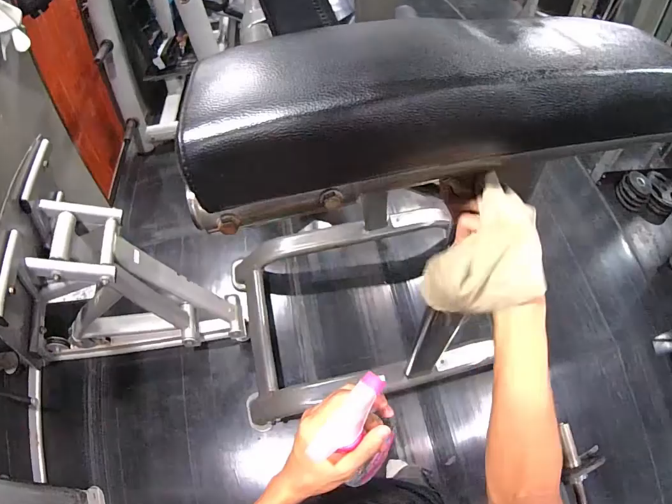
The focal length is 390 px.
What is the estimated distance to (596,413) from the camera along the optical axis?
4.351 ft

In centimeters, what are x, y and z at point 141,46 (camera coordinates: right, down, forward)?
(-117.2, -117.2, 186.3)

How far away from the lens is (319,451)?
0.30m

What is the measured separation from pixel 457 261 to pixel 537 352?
12.3 cm

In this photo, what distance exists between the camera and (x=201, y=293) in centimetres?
122.4

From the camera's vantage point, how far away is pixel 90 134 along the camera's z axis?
67.73 inches

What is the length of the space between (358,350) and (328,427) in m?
1.22

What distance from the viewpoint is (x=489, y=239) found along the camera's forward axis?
0.32m

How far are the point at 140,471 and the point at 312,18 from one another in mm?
1593

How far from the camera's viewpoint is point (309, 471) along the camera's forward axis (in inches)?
12.18

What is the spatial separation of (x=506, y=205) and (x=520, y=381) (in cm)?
17.0

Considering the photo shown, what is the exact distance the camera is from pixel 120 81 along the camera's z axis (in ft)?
5.45

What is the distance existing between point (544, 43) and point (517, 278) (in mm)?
209

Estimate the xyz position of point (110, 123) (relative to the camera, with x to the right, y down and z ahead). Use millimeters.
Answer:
(-1204, -650, 1735)

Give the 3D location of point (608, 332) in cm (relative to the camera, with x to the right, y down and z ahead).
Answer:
(129.1, 40.8, 151.9)

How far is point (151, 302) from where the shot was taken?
47.80 inches

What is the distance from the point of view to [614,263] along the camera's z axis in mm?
1769
